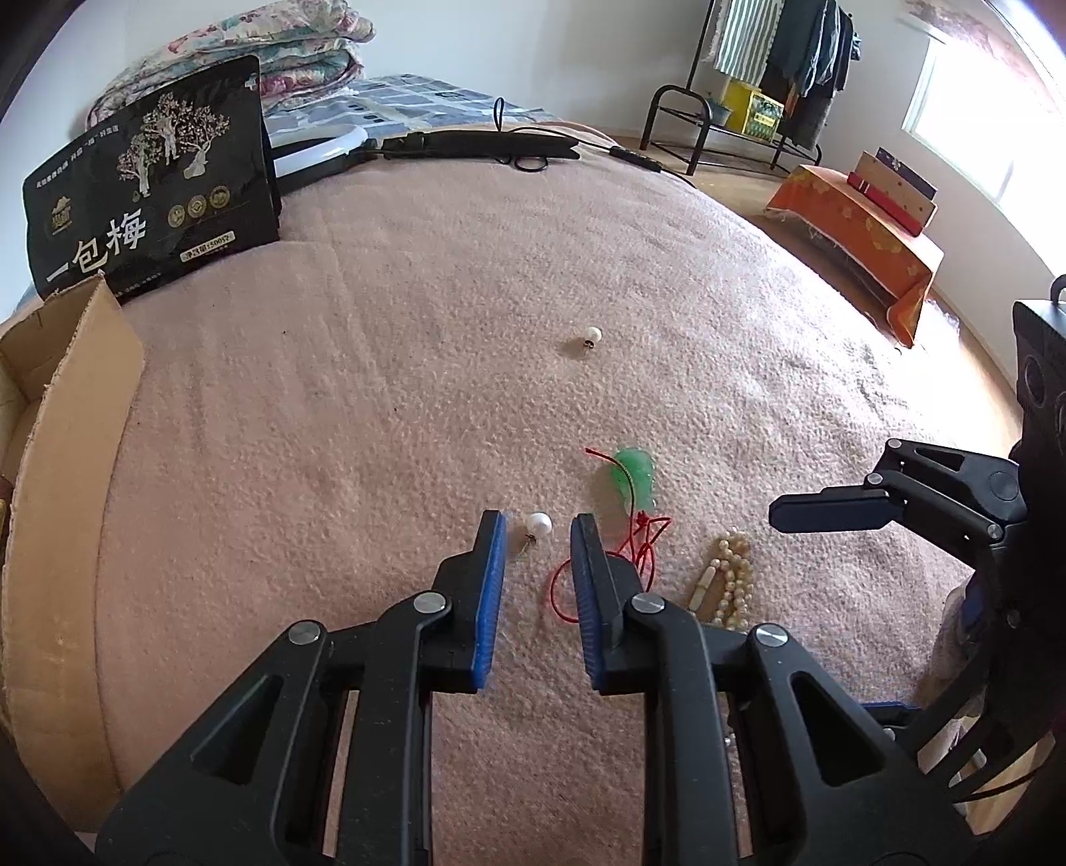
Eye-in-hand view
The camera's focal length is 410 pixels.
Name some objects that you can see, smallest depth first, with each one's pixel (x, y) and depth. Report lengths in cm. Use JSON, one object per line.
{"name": "white pearl earring", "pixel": [538, 526], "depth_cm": 13.9}
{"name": "green jade pendant", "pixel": [638, 463], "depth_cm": 16.2}
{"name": "yellow box", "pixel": [754, 114], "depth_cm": 140.1}

